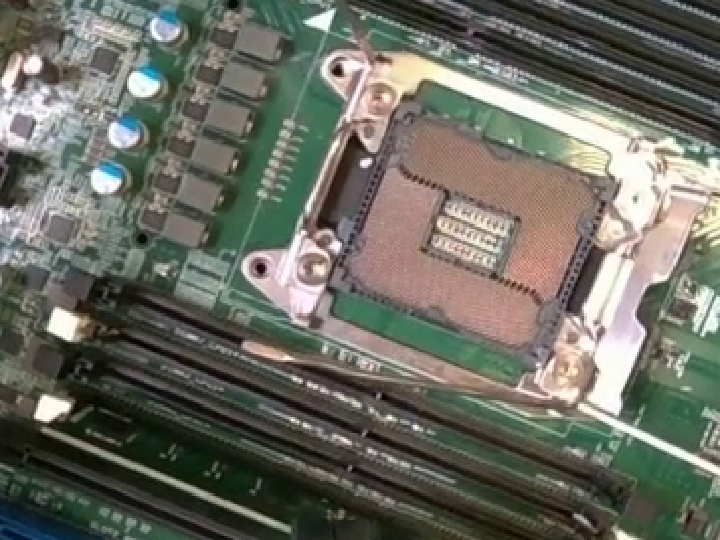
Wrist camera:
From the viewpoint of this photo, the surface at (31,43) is 20.2 centimeters away.
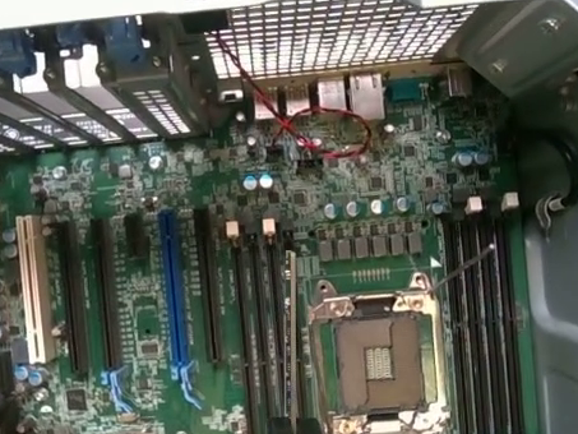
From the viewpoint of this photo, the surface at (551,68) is 21.7 centimeters away.
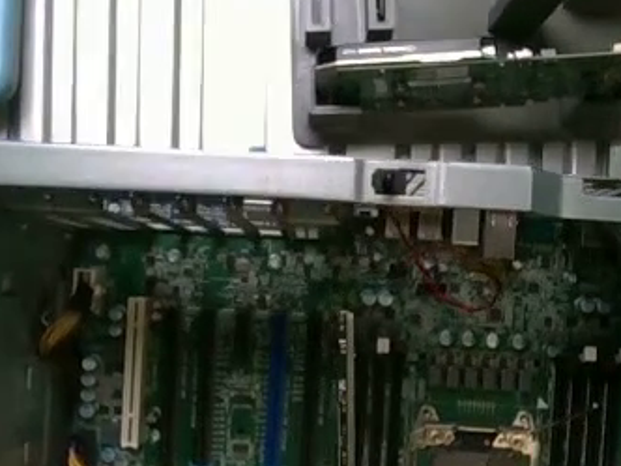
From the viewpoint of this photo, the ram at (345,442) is 41.7 centimeters away.
